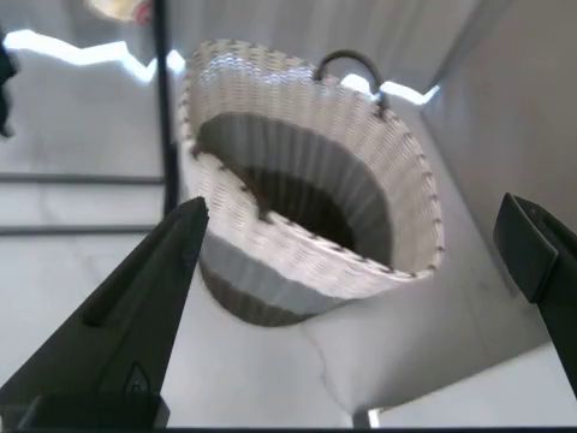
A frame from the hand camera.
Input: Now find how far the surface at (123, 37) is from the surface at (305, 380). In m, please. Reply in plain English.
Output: Roughly 1.156 metres.
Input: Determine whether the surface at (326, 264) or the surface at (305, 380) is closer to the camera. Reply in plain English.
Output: Closer: the surface at (326, 264)
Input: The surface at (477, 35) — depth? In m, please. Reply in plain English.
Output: Looks like 1.243 metres.
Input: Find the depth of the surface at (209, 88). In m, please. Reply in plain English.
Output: Somewhere near 0.736 metres.
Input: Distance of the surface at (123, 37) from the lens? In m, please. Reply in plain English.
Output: Roughly 1.264 metres.
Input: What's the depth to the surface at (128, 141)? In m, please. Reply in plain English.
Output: Its depth is about 1.109 metres.
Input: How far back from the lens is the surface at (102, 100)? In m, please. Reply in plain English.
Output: The surface at (102, 100) sits about 1.163 metres away.
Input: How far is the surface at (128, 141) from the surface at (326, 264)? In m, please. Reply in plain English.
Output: About 0.796 metres apart.
